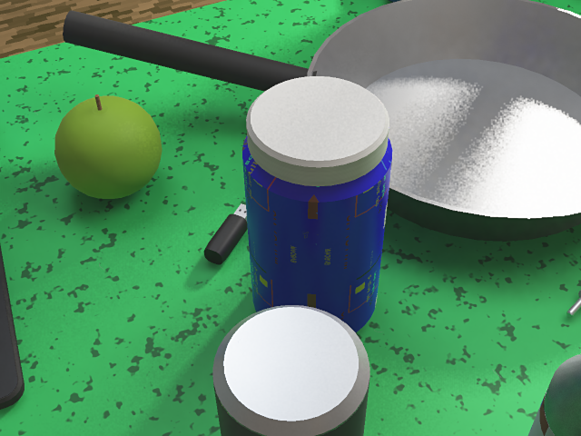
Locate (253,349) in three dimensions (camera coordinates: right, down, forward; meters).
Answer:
(-0.012, 0.044, 0.264)

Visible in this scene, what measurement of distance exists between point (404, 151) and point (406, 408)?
7.71 inches

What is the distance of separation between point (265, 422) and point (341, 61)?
0.366m

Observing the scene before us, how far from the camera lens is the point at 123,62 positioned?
0.616m

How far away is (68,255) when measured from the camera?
47.4cm

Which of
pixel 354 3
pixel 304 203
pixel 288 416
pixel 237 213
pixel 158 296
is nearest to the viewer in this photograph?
pixel 288 416

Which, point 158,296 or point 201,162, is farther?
point 201,162

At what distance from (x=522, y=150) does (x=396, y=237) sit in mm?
120

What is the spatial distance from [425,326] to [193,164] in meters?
0.196

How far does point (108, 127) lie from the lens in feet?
1.532

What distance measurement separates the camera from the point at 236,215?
1.569 ft

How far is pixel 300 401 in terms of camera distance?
250mm

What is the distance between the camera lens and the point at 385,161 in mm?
358

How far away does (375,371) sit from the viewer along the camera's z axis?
414 mm

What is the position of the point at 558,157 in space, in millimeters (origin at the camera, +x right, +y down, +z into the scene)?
(180, -41, 526)

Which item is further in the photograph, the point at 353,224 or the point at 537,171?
the point at 537,171

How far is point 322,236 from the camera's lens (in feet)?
1.177
